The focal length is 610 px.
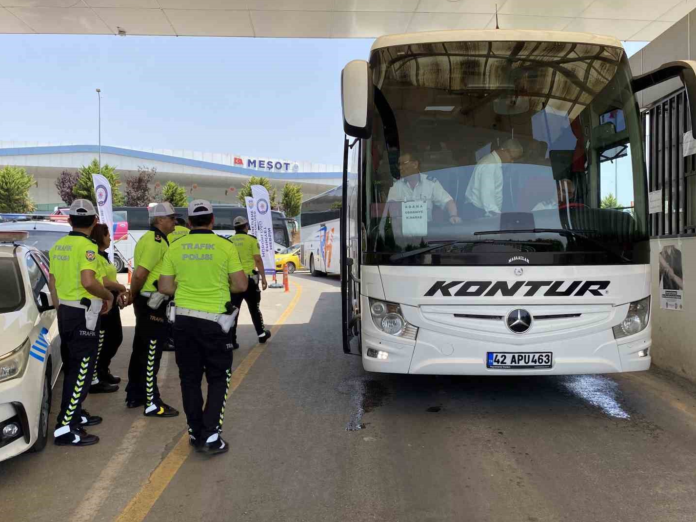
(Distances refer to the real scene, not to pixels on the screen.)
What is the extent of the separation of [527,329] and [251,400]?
2.83 m

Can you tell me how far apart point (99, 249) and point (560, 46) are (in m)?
4.56

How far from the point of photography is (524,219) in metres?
5.00

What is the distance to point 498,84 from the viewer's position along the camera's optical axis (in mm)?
5291

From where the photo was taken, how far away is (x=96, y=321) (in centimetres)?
489

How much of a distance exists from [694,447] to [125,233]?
3167 cm

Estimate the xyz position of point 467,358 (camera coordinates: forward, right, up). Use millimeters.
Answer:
(4972, 979, -800)

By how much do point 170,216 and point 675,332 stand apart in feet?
19.1

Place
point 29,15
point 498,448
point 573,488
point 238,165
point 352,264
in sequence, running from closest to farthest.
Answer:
point 573,488 → point 498,448 → point 352,264 → point 29,15 → point 238,165

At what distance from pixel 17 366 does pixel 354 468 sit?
238 cm

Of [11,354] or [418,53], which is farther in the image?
[418,53]

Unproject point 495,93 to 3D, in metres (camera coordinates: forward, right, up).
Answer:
(5.29, 1.29, 1.47)

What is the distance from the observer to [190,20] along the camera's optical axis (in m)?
10.9

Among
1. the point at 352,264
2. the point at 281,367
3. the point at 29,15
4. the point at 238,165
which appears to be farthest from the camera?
the point at 238,165

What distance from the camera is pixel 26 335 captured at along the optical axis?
14.2 feet

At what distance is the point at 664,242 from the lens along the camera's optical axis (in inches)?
288

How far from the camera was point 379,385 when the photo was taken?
665cm

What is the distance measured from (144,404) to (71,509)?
222 centimetres

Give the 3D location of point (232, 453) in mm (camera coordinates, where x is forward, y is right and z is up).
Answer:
(4574, -869, -1448)

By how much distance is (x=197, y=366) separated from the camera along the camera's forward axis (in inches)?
179

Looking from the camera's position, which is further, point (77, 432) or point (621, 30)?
point (621, 30)

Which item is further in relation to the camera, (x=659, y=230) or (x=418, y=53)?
(x=659, y=230)

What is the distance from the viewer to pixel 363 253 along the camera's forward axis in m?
5.34
